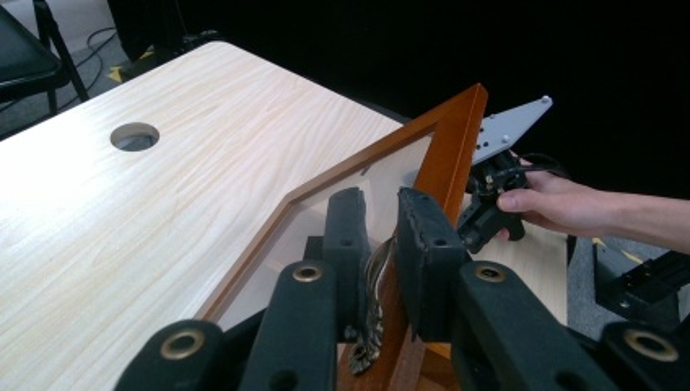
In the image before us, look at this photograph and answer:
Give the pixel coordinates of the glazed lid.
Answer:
[443, 150]

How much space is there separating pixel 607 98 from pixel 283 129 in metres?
0.602

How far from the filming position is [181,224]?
1.136 ft

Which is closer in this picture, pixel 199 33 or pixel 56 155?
pixel 56 155

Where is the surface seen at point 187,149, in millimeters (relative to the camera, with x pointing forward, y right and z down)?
(410, -183, -55)

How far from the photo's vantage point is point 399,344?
85mm

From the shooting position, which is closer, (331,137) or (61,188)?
(61,188)

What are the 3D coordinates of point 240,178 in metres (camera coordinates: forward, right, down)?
(0.402, -0.120, -0.020)

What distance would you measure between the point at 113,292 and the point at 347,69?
748 mm

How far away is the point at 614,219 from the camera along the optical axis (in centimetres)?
34.3

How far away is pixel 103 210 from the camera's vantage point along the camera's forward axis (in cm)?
33.5

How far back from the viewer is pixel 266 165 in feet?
1.390

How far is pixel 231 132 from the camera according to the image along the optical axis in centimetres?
44.7

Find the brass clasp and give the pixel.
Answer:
[373, 300]

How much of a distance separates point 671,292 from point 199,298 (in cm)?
163.8

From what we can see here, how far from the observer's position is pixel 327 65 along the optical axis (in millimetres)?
923

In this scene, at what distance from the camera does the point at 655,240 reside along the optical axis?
34.6 centimetres

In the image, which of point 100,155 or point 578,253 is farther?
point 578,253

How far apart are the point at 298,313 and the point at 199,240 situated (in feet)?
1.013
